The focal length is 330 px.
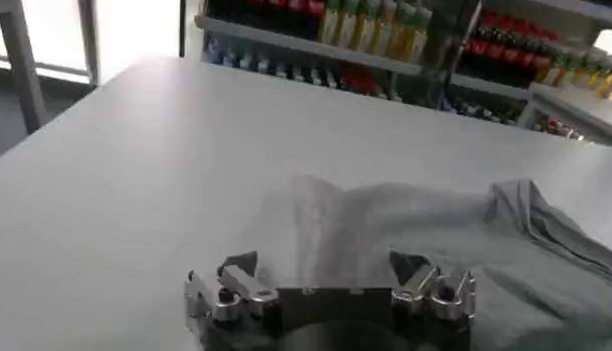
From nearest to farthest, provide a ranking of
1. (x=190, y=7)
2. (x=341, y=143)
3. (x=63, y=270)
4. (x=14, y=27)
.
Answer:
(x=63, y=270), (x=341, y=143), (x=14, y=27), (x=190, y=7)

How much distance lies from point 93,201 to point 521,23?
1720 mm

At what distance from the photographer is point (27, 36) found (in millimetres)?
877

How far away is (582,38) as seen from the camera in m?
1.682

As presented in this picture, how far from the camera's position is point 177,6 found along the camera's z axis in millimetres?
1698

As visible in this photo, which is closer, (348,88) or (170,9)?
(348,88)

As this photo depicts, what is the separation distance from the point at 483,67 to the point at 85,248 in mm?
1565

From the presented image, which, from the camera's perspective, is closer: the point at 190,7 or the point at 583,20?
the point at 190,7

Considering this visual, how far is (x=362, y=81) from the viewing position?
140.1 cm

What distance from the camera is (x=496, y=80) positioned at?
1.410 meters

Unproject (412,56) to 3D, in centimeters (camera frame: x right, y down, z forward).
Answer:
(42.6, -47.4, 133.0)

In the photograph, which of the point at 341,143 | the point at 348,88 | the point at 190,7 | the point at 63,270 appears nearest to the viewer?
the point at 63,270

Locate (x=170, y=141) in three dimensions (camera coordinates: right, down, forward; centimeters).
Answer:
(-14.2, -3.5, 34.8)

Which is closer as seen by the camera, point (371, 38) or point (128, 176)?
point (128, 176)

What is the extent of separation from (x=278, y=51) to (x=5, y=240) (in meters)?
1.408

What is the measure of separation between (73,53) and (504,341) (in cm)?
226.7

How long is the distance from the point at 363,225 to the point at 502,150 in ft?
1.243

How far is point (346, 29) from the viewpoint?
49.57 inches

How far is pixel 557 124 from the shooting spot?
154.1 centimetres

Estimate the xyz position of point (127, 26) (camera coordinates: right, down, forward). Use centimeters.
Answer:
(-93.9, -78.4, 174.5)

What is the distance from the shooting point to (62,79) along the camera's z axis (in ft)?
6.084

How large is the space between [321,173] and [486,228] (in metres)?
0.177

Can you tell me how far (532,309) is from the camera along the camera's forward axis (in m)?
0.245
